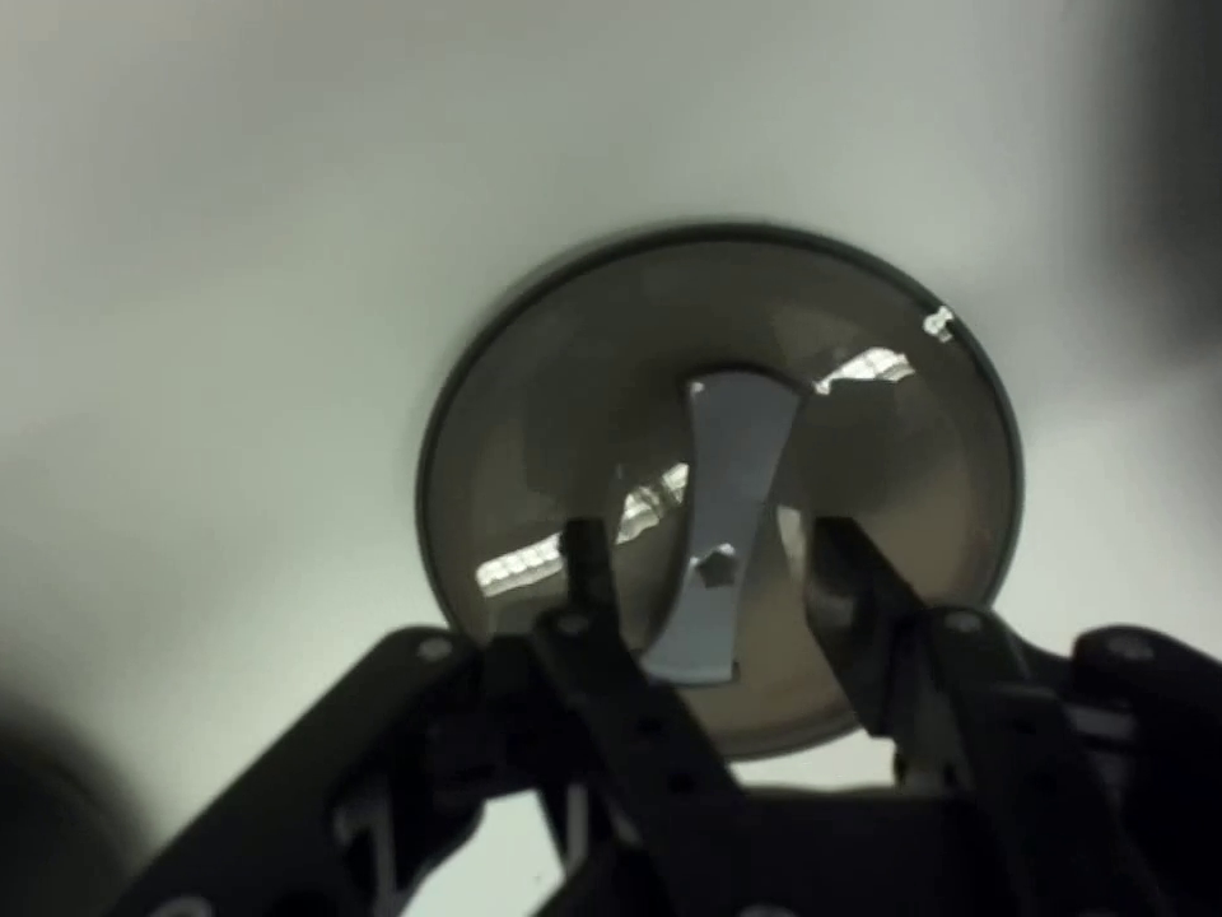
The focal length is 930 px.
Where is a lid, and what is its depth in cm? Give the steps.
Location: (727, 386)
Edges: (469, 353), (991, 594)
Span in pixels = sqrt((991 - 469)**2 + (594 - 353)**2) = 575 px
Real span ~ 11.0 cm
Depth = focal length * real span / span in pixels = 930 * 11.0 / 575 = 17.8 cm
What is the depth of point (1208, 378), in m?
0.17
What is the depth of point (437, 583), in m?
0.19
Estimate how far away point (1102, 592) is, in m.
0.18
